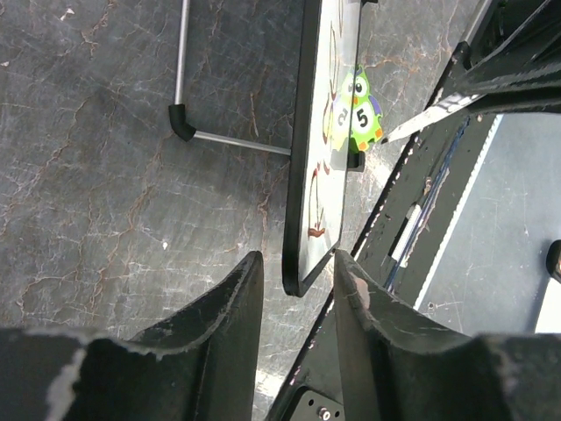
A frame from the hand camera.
[request] distance from camera to the spot at pixel [133, 269]?
[reply] roughly 25.8 cm
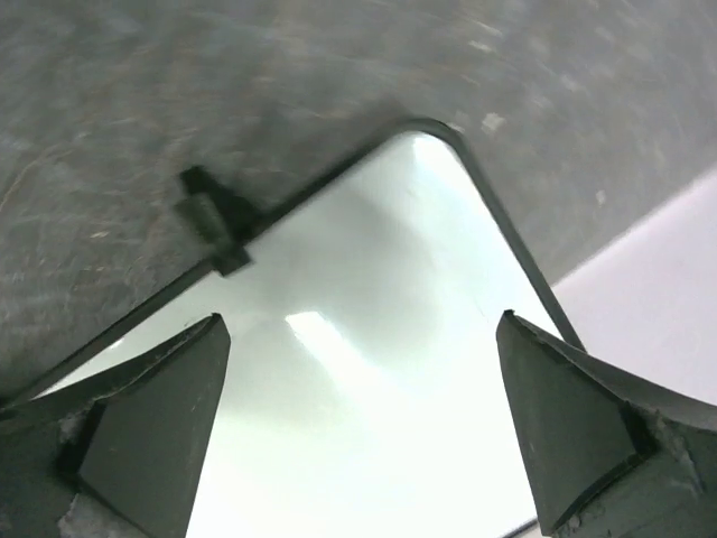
[request] distance from camera to the spot at pixel [141, 135]?
[reply] roughly 15.6 cm
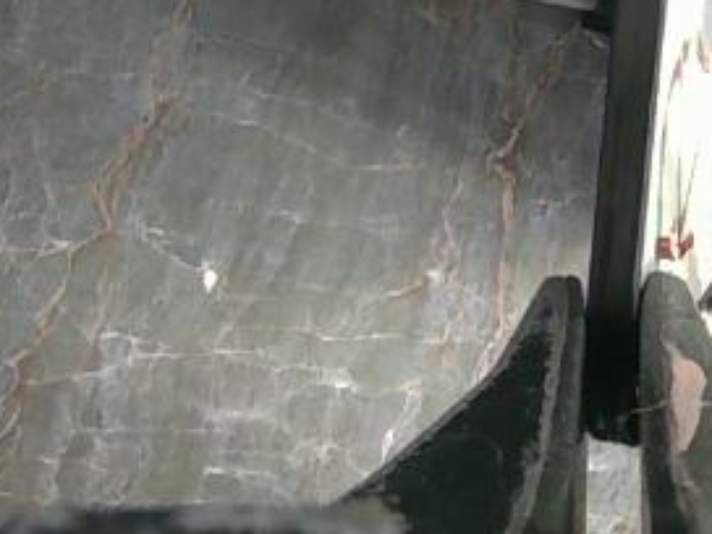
[request] distance from camera to the spot at pixel [433, 370]?
[reply] roughly 30.5 cm
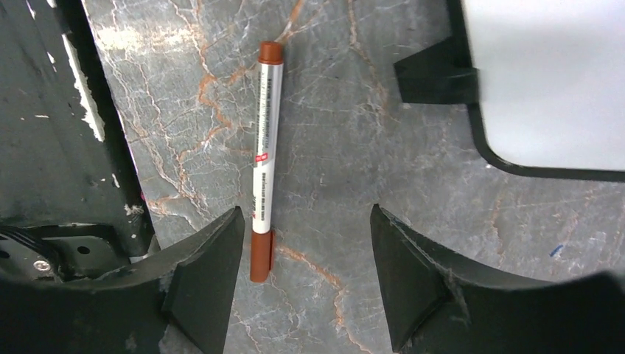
[request] distance from camera to the spot at pixel [165, 154]?
[reply] roughly 15.7 cm
